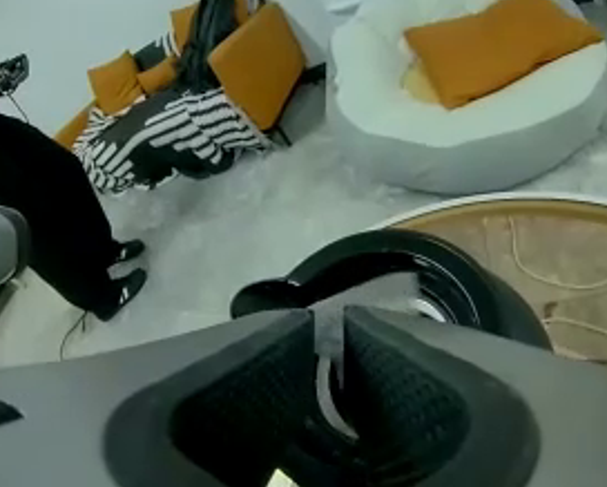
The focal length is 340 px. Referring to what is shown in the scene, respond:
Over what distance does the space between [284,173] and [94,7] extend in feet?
5.671

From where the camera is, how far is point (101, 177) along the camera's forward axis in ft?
6.353

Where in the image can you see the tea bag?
(329,336)

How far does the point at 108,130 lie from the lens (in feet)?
5.906

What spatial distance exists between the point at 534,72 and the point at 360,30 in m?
0.564

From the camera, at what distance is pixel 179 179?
180.5 centimetres

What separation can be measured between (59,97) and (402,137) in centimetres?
294.7

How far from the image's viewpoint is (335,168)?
48.28 inches

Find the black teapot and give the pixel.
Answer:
(476, 273)

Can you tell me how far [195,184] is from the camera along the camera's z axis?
5.536ft

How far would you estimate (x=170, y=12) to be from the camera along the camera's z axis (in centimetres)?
151.9

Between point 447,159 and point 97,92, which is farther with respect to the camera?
point 97,92

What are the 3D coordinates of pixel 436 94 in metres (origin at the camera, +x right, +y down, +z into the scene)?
(0.378, -0.406, 0.841)

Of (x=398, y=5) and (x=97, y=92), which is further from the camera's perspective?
(x=97, y=92)

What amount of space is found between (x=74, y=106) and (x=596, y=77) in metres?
3.318

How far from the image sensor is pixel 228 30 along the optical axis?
1226mm

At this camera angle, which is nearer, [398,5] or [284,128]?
[398,5]

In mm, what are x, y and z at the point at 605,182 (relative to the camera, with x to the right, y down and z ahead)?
(760, -103, 662)

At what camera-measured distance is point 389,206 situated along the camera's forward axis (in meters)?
1.003
